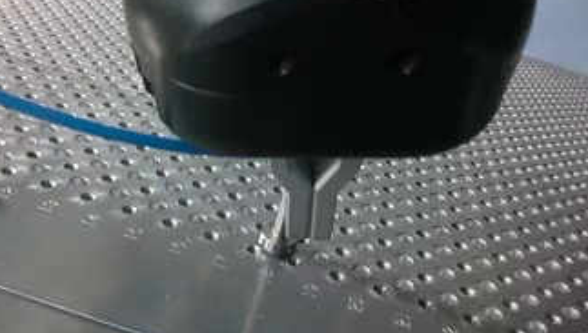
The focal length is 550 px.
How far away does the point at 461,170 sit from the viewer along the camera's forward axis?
387 mm

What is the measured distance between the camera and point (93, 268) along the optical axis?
0.211 meters

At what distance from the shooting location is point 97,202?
25.0 centimetres

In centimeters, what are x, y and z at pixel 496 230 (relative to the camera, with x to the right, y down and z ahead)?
(11.5, 3.7, 32.1)

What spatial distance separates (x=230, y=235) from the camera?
0.833 ft

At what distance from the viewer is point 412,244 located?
28.4 cm

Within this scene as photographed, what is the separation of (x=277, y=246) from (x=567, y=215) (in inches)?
8.41

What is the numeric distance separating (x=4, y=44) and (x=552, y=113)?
1.630ft

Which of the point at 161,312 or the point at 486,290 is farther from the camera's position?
the point at 486,290

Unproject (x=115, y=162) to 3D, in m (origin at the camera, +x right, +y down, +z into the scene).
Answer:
(-0.093, -0.002, 0.286)

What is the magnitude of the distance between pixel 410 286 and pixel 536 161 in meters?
0.233

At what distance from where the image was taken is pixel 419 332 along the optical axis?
0.742 feet

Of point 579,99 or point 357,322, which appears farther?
point 579,99

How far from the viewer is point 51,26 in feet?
1.467

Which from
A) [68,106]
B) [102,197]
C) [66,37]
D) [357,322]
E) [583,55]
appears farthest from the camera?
[583,55]

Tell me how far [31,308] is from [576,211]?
33.1 cm

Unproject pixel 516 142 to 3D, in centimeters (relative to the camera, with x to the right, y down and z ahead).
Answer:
(18.1, -1.9, 46.4)

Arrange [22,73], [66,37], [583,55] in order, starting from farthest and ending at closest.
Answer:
[583,55] → [66,37] → [22,73]

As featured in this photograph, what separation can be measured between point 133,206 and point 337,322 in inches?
4.29

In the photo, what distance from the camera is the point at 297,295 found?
8.97 inches

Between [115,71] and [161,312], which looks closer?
[161,312]

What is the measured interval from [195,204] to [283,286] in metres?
0.067

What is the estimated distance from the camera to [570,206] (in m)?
0.376
